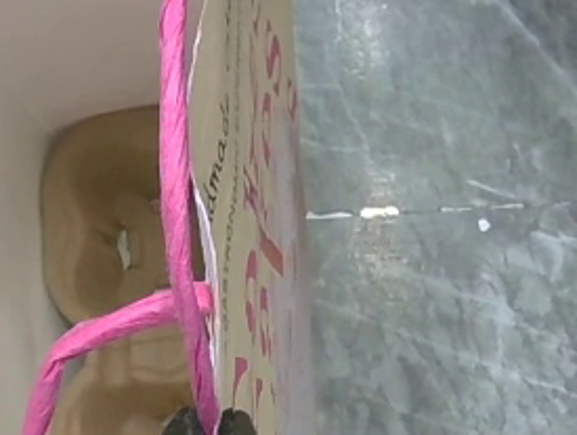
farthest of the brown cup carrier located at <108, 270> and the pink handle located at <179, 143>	the brown cup carrier
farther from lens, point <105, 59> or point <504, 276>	point <504, 276>
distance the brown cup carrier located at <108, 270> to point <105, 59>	0.09 m
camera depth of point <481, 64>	0.43 m
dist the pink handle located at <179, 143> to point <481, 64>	0.34 m
